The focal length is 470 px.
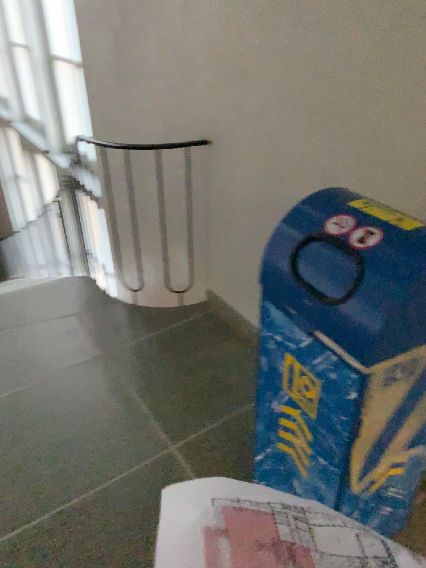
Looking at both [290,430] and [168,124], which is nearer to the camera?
[290,430]

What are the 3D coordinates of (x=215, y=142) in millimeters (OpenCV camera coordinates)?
(15, -643, 2234)

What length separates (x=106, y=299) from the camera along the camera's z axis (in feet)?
9.00

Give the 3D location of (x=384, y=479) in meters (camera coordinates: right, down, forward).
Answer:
(0.44, 0.52, 1.22)

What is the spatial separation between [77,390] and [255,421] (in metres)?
0.88

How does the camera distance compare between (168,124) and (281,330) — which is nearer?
(281,330)

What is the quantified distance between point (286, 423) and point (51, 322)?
1673mm

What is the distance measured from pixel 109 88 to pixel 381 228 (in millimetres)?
2484

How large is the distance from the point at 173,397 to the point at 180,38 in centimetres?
160

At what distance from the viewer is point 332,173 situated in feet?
5.36

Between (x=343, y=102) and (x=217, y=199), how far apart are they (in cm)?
94

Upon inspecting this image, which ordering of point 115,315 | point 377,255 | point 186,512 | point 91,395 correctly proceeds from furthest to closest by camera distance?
point 115,315 → point 91,395 → point 377,255 → point 186,512

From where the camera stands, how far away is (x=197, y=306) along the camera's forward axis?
105 inches

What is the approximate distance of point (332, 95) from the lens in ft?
5.05

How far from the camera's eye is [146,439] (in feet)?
6.15

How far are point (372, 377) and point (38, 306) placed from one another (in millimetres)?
2161

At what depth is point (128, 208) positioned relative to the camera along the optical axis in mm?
3490

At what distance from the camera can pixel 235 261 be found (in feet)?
7.86

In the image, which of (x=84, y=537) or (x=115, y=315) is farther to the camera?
(x=115, y=315)

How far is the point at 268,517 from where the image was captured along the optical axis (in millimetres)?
327

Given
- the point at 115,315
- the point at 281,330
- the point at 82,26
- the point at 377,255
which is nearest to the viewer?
the point at 377,255

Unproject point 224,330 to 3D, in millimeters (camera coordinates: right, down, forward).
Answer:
(63, 275, 2459)

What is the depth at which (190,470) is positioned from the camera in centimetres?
175
